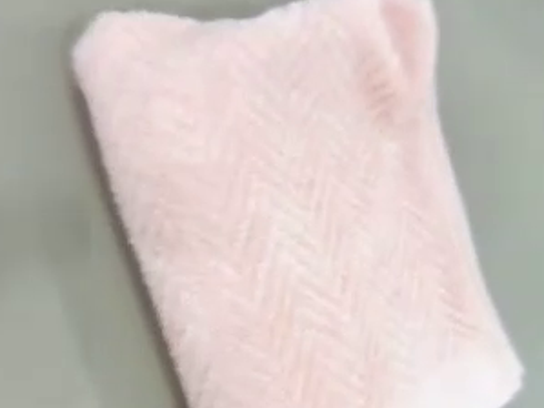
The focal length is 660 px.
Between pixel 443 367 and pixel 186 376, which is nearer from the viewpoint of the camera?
pixel 186 376

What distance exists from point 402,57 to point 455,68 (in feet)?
0.559

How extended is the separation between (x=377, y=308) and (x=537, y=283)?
0.251 m

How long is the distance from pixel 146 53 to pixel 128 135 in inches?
1.49

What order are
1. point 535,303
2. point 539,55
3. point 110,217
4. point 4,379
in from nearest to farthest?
1. point 4,379
2. point 110,217
3. point 535,303
4. point 539,55

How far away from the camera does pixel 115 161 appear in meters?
0.283

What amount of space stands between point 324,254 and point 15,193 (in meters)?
0.148

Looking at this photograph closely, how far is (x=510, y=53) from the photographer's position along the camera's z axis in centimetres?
55.8

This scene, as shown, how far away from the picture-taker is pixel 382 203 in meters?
0.352

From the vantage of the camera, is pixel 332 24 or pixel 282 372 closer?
pixel 282 372

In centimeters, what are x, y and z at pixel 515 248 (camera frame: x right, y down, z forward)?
(19.5, 3.1, 50.4)

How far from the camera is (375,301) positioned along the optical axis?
12.95 inches

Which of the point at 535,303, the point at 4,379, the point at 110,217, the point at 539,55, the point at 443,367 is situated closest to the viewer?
the point at 4,379

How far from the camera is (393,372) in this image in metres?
0.324

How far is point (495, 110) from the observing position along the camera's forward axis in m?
0.522

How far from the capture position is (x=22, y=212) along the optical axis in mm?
289

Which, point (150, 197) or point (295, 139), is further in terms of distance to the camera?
point (295, 139)

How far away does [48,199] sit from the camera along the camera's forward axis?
298 millimetres

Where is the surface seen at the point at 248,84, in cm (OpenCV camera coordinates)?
(-1.0, -5.5, 30.1)

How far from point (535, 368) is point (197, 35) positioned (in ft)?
1.248

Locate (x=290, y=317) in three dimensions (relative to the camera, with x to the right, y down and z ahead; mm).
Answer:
(9, 51, 295)

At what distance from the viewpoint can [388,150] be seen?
362mm

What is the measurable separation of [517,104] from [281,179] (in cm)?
32.7
